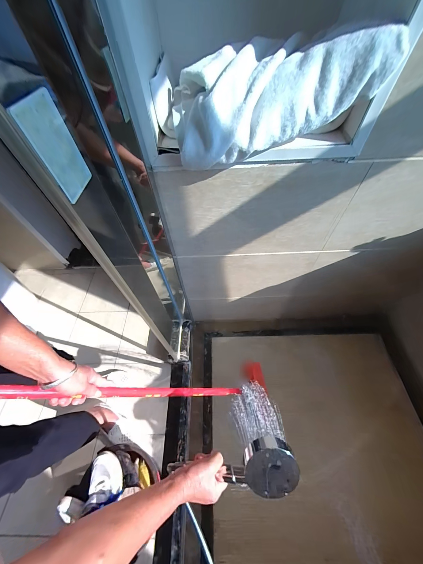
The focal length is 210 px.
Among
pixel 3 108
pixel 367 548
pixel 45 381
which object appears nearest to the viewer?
pixel 3 108

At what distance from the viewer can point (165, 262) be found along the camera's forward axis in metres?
1.333

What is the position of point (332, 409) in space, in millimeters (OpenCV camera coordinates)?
(524, 553, 897)

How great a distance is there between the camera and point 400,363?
1173 mm

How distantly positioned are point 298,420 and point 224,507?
1.389 feet

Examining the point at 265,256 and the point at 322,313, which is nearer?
the point at 265,256

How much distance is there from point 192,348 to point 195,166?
92.0 cm

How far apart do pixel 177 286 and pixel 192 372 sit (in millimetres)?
523

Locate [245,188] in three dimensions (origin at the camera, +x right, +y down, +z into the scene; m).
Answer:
(0.083, -0.229, 0.512)

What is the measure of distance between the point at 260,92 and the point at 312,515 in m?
1.248

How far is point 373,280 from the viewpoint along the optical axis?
82.9cm

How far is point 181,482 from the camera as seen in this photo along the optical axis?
1.188ft

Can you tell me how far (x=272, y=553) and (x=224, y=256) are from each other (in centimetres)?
100.4

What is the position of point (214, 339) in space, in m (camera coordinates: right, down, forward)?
(0.016, 0.310, 1.117)

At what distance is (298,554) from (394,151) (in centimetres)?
120.9

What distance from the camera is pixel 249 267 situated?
0.773 metres

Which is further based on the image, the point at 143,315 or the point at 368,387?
the point at 368,387

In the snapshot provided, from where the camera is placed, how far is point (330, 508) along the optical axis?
74.5 centimetres

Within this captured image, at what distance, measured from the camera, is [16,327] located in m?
0.352

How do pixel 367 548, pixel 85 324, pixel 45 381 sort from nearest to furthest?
1. pixel 45 381
2. pixel 367 548
3. pixel 85 324

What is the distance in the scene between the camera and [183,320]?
107.3cm

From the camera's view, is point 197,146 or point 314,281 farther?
point 314,281

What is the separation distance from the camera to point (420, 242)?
25.64 inches
